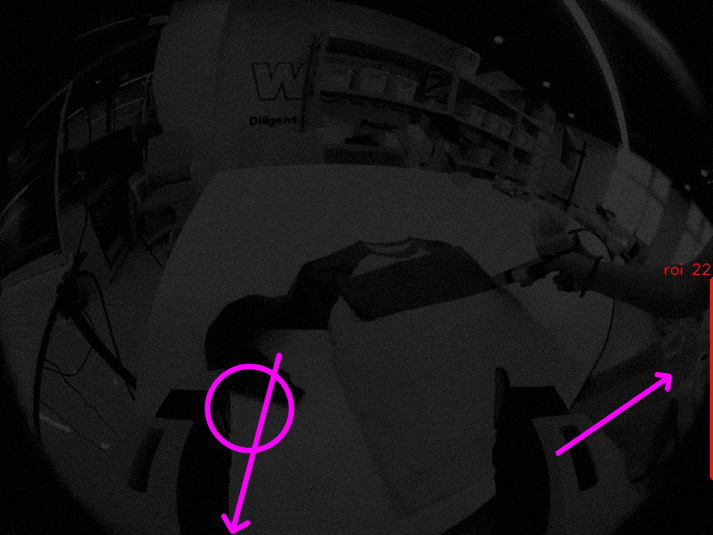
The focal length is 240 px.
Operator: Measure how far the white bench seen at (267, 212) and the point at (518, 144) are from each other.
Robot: 4.143 m
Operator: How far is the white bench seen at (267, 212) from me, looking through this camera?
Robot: 0.541 m
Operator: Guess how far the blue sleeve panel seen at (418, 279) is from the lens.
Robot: 0.390 m
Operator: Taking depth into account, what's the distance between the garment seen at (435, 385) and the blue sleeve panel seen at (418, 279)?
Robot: 0.189 m
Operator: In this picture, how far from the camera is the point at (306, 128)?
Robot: 2.159 m
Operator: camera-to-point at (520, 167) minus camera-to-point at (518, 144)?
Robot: 0.473 m
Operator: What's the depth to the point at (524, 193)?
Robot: 1.172 m
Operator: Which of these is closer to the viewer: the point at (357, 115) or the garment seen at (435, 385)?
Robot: The garment seen at (435, 385)
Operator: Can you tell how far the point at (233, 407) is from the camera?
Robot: 0.186 m
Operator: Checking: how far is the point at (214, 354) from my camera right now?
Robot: 0.217 m
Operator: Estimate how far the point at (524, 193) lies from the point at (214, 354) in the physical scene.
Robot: 1.617 m
